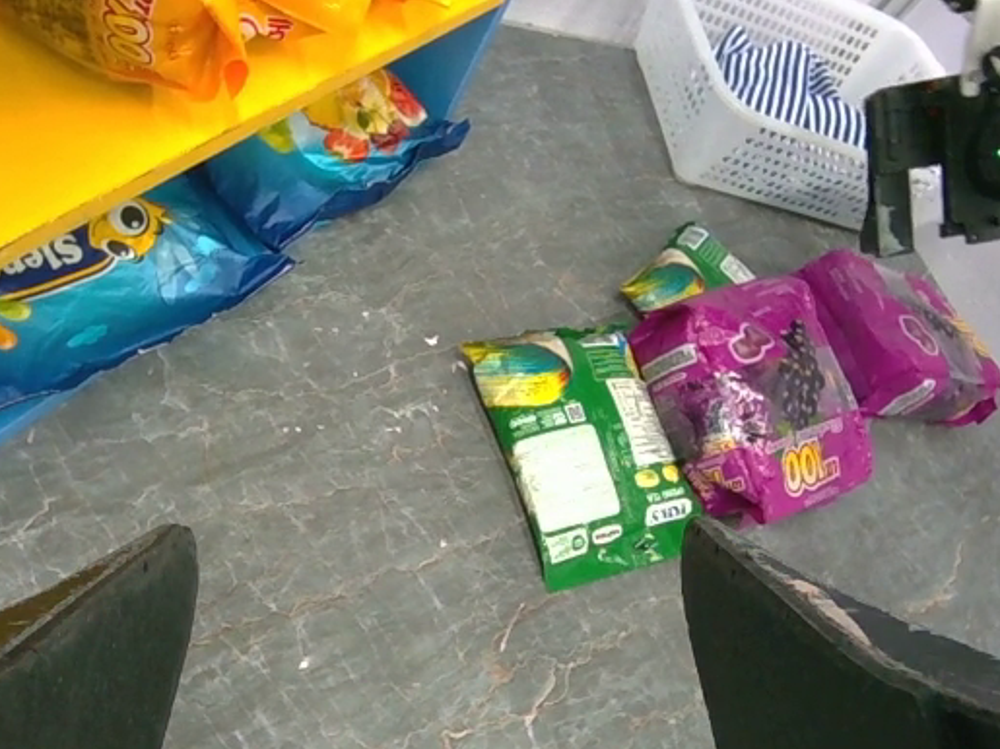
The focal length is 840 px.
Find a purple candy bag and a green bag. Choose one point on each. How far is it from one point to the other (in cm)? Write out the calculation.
Purple candy bag: pixel (733, 352), depth ~ 53.4 cm
Green bag: pixel (606, 493), depth ~ 51.3 cm
Gap in the image plane ~ 12.3 cm
Depth gap = 53.4 - 51.3 = 2.1 cm
Distance = sqrt(gap in the image plane**2 + depth gap**2) = sqrt(12.3**2 + 2.1**2) = 12.5 cm
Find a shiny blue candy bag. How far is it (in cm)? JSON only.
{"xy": [162, 264], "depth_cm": 43.0}
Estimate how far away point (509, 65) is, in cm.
73.8
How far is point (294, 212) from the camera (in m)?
0.493
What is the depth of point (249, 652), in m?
0.402
